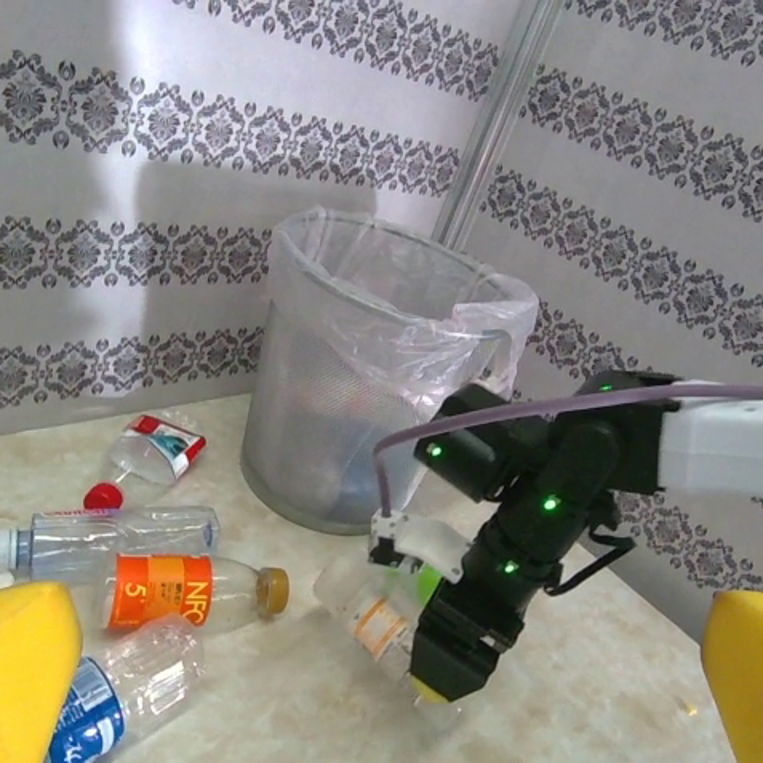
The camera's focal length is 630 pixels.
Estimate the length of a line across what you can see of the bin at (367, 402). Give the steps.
Physical size ≈ 36.1 cm
Edge pixels: (318, 529), (418, 237)
Apparent size = √((418 - 318)² + (529 - 237)²) = 309 px
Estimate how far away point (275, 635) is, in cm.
55.9
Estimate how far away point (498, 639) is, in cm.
42.7
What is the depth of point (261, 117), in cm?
65.0
